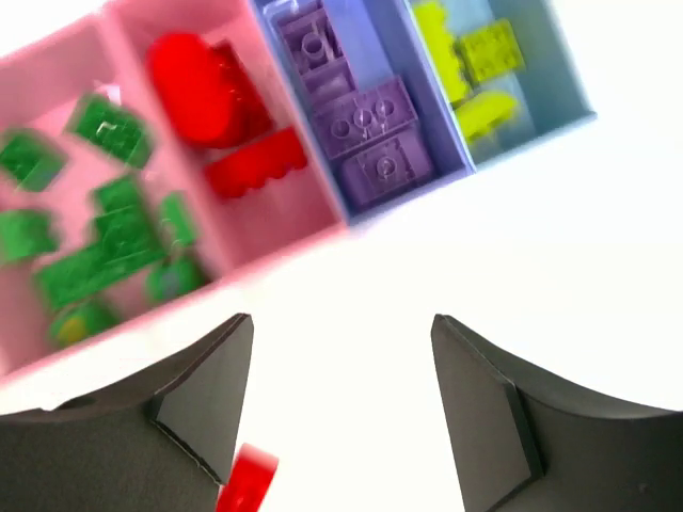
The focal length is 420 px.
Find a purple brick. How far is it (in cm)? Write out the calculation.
Location: (354, 122)
Endpoints: (353, 92), (375, 142)
Apparent span = √((375 − 353)² + (142 − 92)²) = 55 px
True span ≈ 3.5 cm
Depth = focal length × true span ÷ apparent span = 420 × 3.5 ÷ 55 = 26.7 cm
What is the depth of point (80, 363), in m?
0.314
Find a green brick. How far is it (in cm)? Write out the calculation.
Location: (100, 122)
Endpoints: (102, 149), (126, 110)
Apparent span = √((126 − 102)² + (149 − 110)²) = 46 px
True span ≈ 3.0 cm
Depth = focal length × true span ÷ apparent span = 420 × 3.0 ÷ 46 = 27.4 cm
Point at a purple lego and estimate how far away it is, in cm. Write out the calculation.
Location: (397, 164)
Endpoints: (344, 187), (426, 150)
Apparent span = √((426 − 344)² + (187 − 150)²) = 90 px
True span ≈ 6.0 cm
Depth = focal length × true span ÷ apparent span = 420 × 6.0 ÷ 90 = 28.0 cm
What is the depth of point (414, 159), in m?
0.275
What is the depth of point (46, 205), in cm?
30.1
